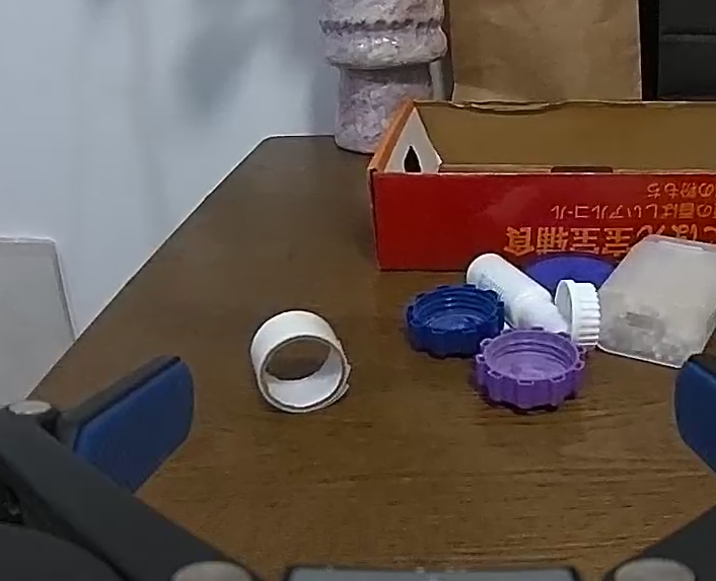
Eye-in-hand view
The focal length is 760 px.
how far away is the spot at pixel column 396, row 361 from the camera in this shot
41.5 centimeters.
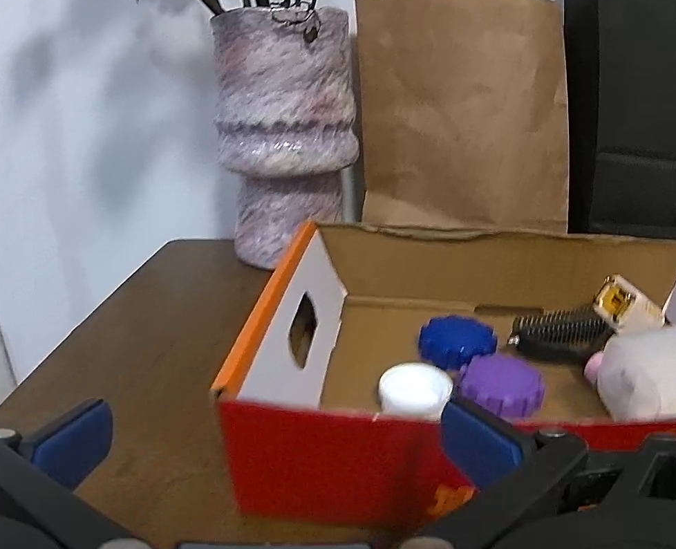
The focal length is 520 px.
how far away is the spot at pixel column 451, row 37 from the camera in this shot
44.2 centimeters.
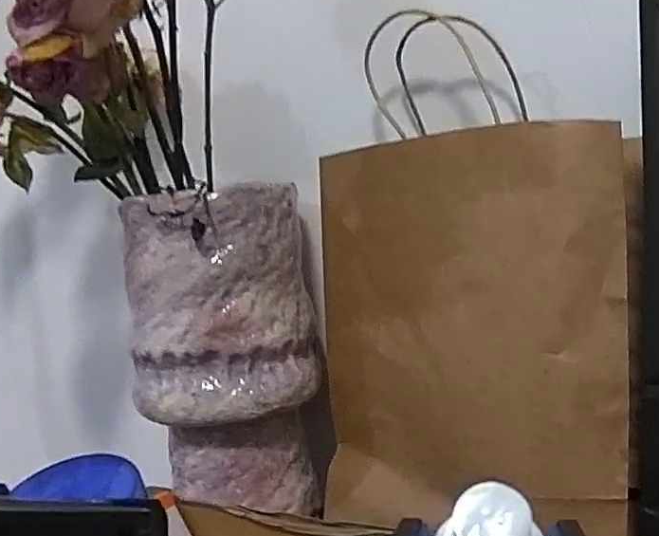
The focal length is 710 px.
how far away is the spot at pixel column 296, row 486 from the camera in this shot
47.1 centimeters.
